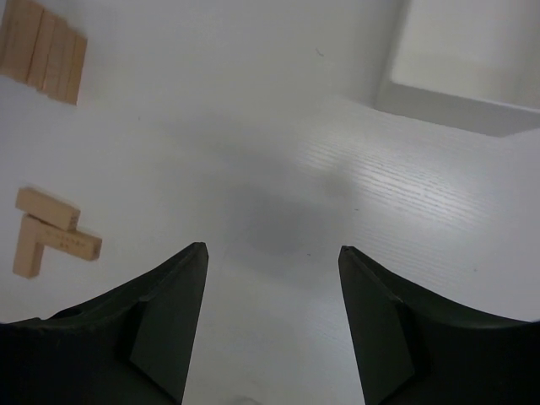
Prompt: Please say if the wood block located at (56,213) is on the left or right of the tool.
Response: left

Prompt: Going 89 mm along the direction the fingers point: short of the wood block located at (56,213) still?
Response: yes

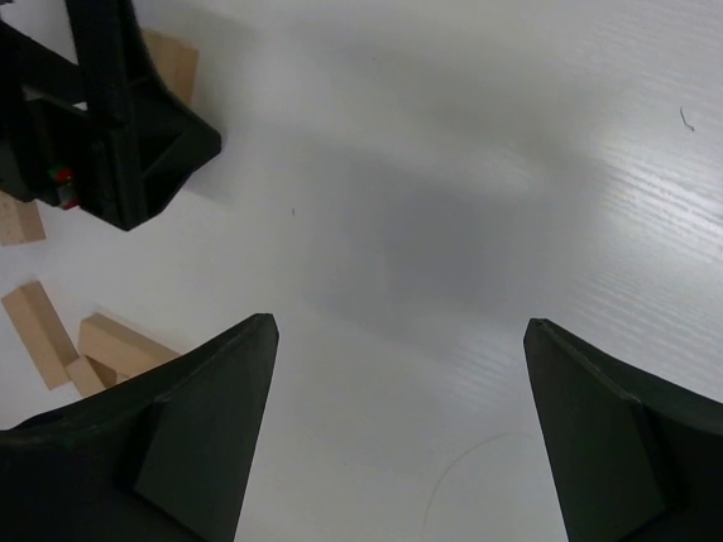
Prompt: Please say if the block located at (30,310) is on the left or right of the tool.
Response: left

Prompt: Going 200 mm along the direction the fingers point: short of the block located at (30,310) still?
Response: no

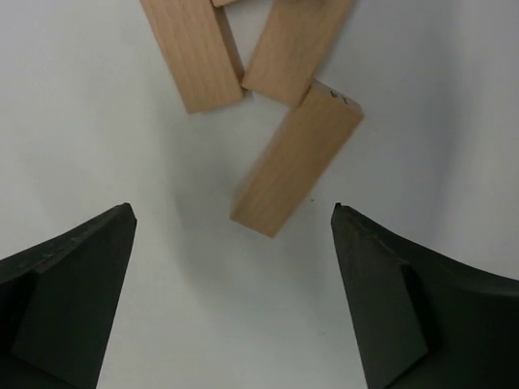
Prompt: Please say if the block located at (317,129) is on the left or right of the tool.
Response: right

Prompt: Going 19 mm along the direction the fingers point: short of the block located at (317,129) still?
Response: yes

